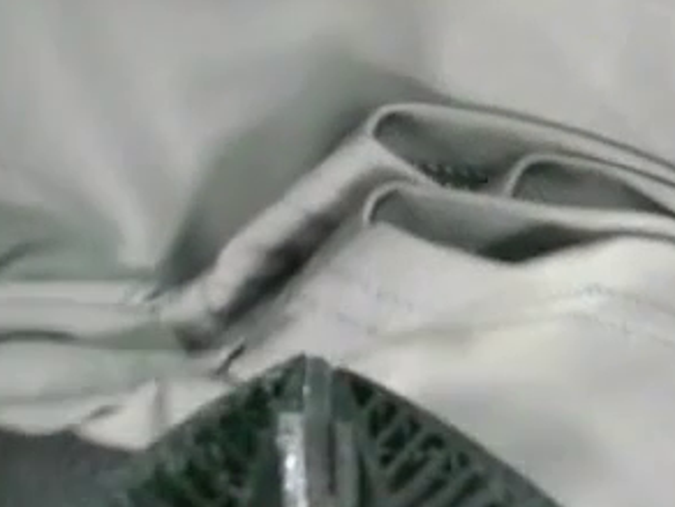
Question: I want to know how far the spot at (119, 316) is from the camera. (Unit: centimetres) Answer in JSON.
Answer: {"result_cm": 17}

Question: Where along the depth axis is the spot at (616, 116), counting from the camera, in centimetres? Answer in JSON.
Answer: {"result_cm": 20}

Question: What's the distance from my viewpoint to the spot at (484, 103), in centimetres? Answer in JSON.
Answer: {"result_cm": 20}

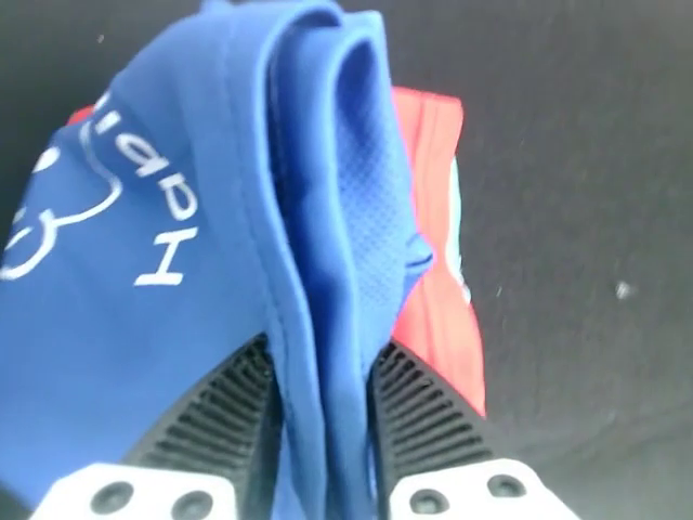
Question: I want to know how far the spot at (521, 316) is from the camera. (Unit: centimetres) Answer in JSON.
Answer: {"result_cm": 25}

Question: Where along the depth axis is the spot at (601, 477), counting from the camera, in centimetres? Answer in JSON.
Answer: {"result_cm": 24}

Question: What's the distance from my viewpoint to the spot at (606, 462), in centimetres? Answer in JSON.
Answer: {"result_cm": 24}

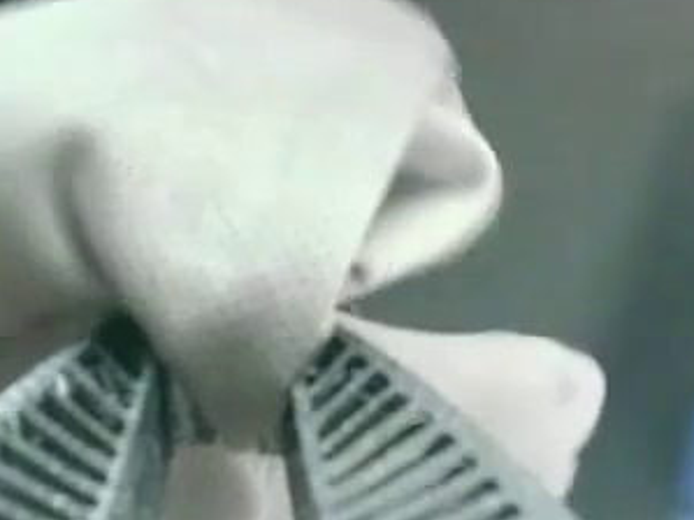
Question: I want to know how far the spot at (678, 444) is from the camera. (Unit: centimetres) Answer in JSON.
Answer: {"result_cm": 34}

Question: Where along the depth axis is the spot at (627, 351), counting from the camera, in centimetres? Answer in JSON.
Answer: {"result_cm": 35}

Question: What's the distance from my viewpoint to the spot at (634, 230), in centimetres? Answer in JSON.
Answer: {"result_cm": 36}

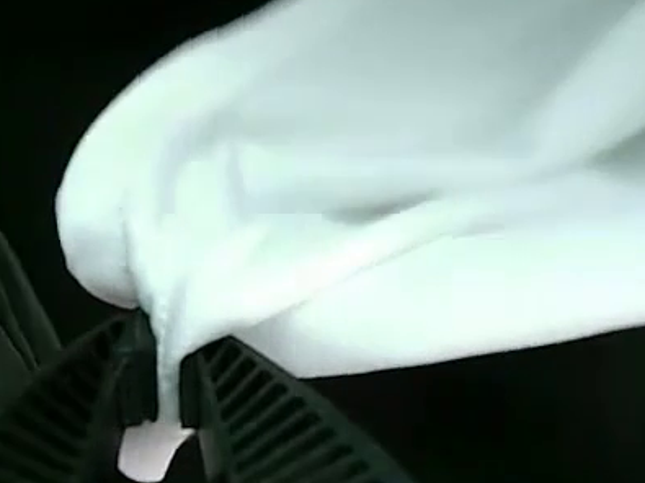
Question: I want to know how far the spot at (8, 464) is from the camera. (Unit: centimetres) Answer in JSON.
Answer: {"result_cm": 9}

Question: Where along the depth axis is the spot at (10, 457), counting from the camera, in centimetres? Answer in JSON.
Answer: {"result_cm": 9}

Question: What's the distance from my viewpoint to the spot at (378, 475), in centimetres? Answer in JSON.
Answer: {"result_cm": 9}

